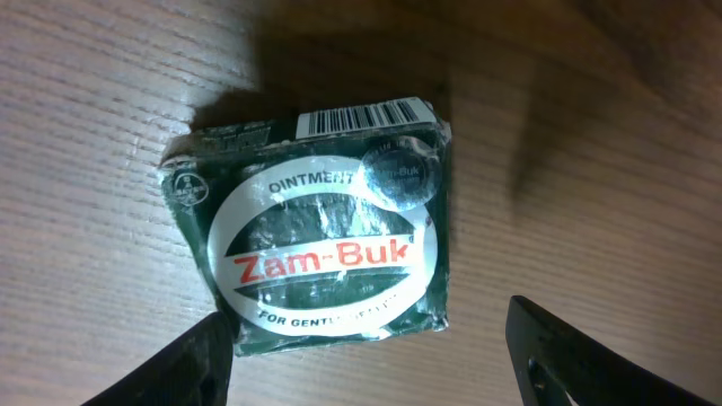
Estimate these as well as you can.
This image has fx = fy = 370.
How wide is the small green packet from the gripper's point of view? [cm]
roughly 6.1 cm
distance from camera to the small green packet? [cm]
roughly 8.3 cm
